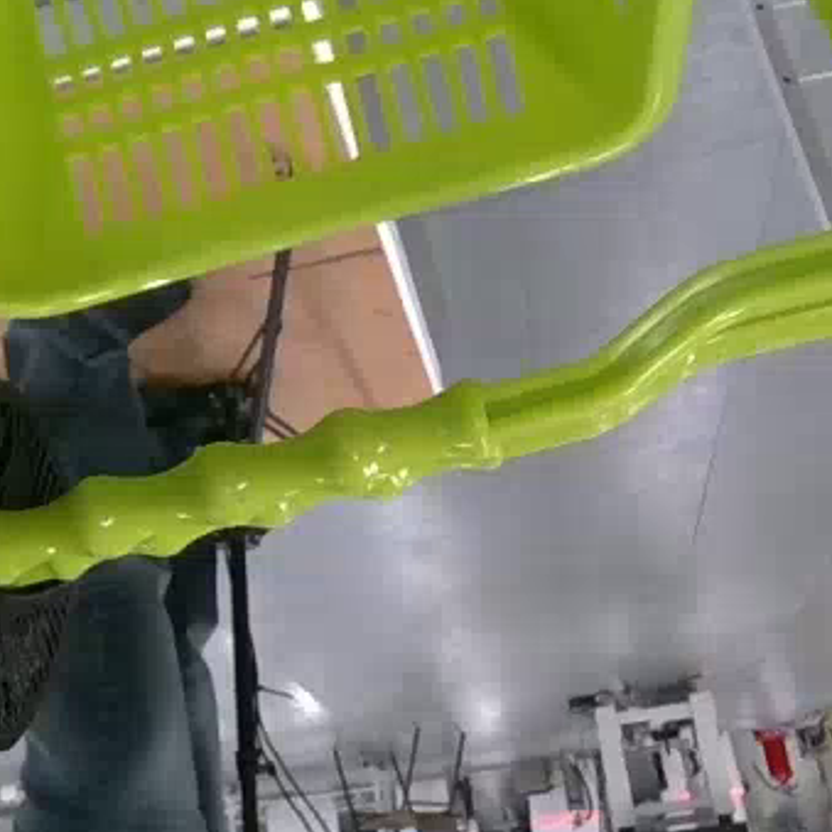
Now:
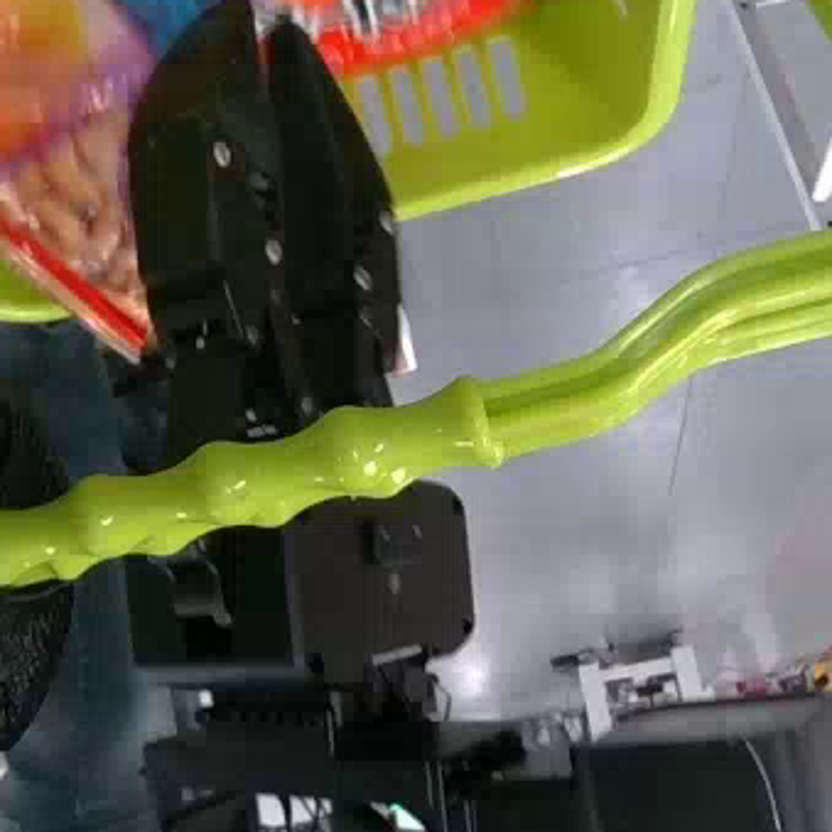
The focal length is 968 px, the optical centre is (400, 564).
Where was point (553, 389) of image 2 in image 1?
moved
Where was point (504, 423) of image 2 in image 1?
moved
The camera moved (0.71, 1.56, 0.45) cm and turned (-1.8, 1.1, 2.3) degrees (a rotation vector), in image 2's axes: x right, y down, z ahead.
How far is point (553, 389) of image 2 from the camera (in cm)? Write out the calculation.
In image 1: it moved, so can't triangulate
Estimated depth ≈ 14.0 cm
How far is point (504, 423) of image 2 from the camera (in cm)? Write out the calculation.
In image 1: it moved, so can't triangulate
Estimated depth ≈ 14.0 cm
